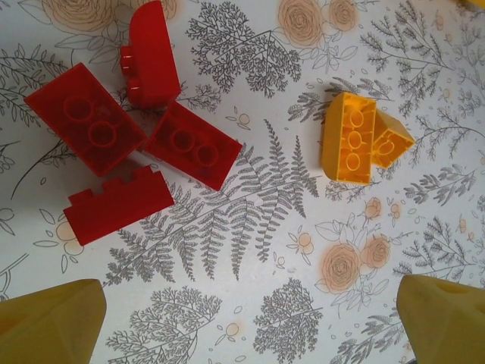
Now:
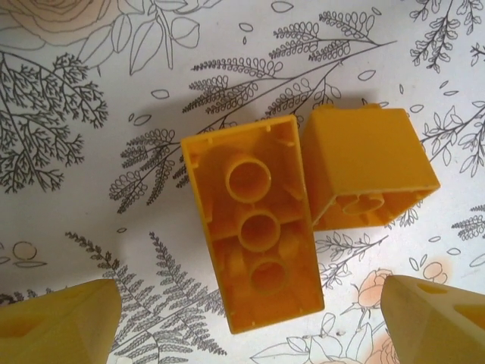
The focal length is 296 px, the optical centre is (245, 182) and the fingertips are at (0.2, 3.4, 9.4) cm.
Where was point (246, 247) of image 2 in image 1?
[349, 145]
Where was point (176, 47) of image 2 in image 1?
[330, 67]
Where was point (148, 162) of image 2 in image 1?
[307, 104]
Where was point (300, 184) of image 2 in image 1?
[372, 126]
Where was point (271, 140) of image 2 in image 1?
[366, 109]
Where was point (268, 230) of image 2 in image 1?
[357, 141]
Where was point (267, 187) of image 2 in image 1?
[361, 123]
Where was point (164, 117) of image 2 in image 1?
[318, 89]
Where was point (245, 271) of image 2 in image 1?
[345, 156]
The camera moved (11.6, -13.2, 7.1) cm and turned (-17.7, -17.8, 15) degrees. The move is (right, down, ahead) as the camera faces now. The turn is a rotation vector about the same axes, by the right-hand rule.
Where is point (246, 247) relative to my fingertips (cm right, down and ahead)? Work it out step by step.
Same point in image 1: (349, 145)
Lens distortion: small
With the camera's turn undone = (349, 145) rotated by (17.7, 17.8, -15) degrees = (458, -22)
Disparity in y = -22 − 247 = -269 px
Pixels from centre = -22 − 182 = -204 px
Depth = (focal length × move down − pixels from centre × move ahead) / disparity = (296 × (-13.2) − (-204) × 7.1) / (-269) = (-3907.2 − (-1448.4)) / (-269) = -2458.8 / (-269) = 9.1 cm
Right of the camera = (x − centre x) × depth / focal length = (246 − 245) × 9.1 / 296 = 0.0 cm
Down from the camera = (y − centre y) × depth / focal length = (247 − 182) × 9.1 / 296 = 2.0 cm
From the fingertips = (right, down, depth) − fingertips = (0.0, 2.0, 9.1) − (0.2, 3.4, 9.4) = (-0.2, -1.4, -0.3) cm
Between the fingers? maybe
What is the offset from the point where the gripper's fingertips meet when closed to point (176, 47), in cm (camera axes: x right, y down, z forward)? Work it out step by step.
Same point in image 1: (330, 67)
Lens distortion: small
With the camera's turn undone = (330, 67) rotated by (17.7, 17.8, -15) degrees = (414, -131)
Disparity in x = 414 − 176 = 238 px
Pixels from centre = 414 − 245 = 169 px
Depth = (focal length × move right − pixels from centre × move ahead) / disparity = (296 × 11.6 − 169 × 7.1) / 238 = (3433.6 − 1199.9) / 238 = 2233.7 / 238 = 9.4 cm
Right of the camera = (x − centre x) × depth / focal length = (176 − 245) × 9.4 / 296 = -2.2 cm
Down from the camera = (y − centre y) × depth / focal length = (47 − 182) × 9.4 / 296 = -4.3 cm
From the fingertips = (right, down, depth) − fingertips = (-2.2, -4.3, 9.4) − (0.2, 3.4, 9.4) = (-2.4, -7.7, 0.0) cm
Between the fingers? no
